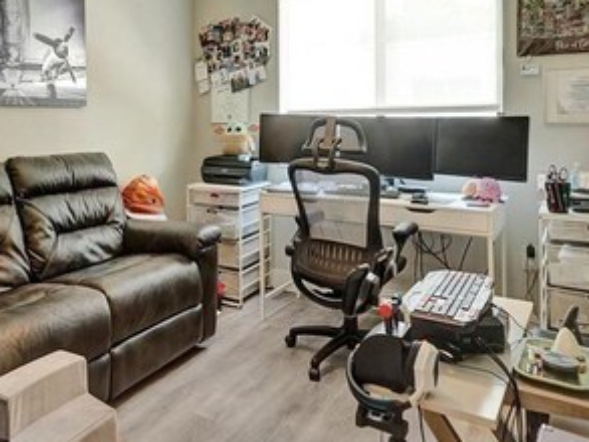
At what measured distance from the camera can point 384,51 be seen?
11.8 feet

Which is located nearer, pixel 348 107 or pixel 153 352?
pixel 153 352

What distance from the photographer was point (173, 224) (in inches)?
117

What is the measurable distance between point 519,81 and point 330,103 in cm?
112

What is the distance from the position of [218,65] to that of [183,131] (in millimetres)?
602

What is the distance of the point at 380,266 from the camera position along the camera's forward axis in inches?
111

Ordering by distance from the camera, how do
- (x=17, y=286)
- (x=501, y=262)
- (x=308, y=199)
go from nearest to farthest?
(x=17, y=286) → (x=308, y=199) → (x=501, y=262)

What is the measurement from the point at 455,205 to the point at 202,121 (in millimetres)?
2037

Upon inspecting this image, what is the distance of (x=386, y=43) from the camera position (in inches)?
142

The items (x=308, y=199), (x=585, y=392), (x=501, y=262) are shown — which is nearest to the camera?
(x=585, y=392)

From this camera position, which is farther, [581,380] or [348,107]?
[348,107]

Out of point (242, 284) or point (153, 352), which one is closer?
point (153, 352)

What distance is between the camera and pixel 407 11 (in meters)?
3.50

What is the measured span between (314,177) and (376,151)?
0.65 metres

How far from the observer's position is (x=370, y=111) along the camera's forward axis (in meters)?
3.72

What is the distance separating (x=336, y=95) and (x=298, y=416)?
2.18 metres

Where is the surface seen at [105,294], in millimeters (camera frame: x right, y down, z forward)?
(-821, 314, 2255)

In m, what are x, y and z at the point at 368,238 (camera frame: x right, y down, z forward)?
(0.32, 0.06, 2.81)

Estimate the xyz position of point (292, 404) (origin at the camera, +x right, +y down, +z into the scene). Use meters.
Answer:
(-0.05, 0.76, 2.53)

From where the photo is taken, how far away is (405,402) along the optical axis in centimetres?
132

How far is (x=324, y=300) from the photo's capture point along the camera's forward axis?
2.85 meters

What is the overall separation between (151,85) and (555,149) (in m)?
2.53

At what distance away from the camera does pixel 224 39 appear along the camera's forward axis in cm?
401
